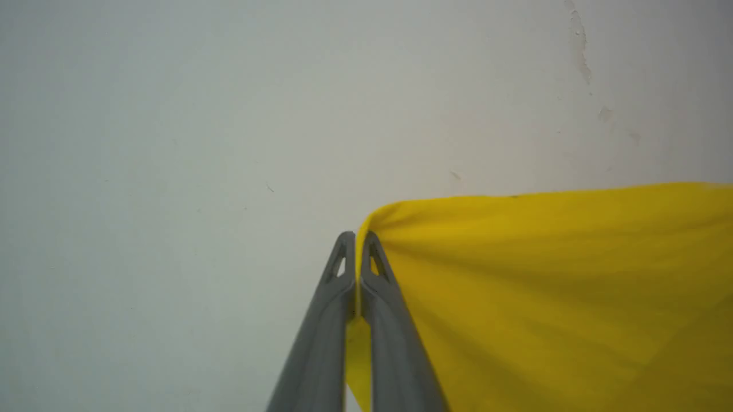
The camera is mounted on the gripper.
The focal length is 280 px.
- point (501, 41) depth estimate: 295 mm
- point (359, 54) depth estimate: 287 mm
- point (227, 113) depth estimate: 286 mm
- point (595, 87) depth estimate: 306 mm
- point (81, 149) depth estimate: 299 mm
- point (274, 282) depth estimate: 302 mm
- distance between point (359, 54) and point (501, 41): 153 mm
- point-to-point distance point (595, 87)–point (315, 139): 318 mm
